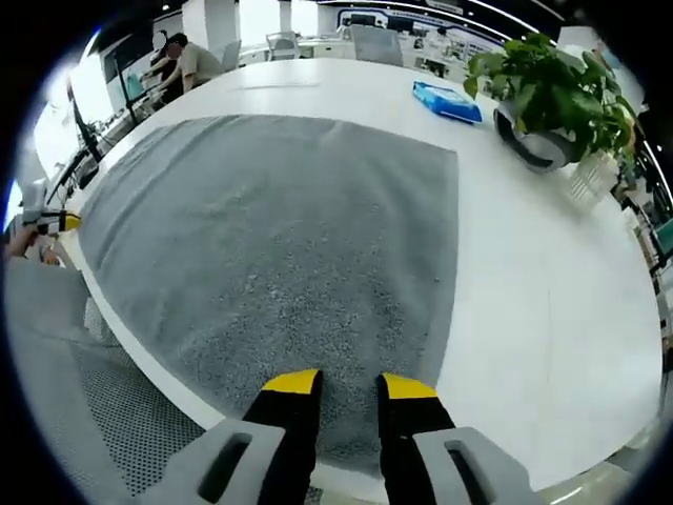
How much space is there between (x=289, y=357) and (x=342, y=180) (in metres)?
0.16

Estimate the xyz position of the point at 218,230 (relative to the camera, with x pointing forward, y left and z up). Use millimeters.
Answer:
(164, 108, 33)

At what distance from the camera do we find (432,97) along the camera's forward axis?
319mm

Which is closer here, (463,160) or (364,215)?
(364,215)

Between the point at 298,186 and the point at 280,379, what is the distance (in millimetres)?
162

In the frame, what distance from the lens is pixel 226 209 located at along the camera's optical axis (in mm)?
176

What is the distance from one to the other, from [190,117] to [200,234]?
0.43 m

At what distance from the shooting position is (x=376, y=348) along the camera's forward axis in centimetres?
12.6

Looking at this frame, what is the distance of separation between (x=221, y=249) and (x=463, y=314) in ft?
0.61

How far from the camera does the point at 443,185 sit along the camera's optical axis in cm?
20.5

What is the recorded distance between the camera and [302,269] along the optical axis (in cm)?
15.0

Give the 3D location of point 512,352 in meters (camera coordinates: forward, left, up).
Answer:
(0.123, -0.126, -0.063)

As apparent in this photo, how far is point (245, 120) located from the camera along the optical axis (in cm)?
27.9

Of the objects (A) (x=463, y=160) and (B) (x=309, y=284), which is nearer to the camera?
(B) (x=309, y=284)

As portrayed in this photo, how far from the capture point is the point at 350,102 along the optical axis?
1.043 ft

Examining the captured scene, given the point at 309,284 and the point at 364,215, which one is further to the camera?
the point at 364,215

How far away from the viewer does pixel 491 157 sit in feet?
0.85

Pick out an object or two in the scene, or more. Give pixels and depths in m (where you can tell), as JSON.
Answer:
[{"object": "flat blue packet", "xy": [446, 101], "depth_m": 0.303}, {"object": "leafy green potted plant", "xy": [548, 88]}]
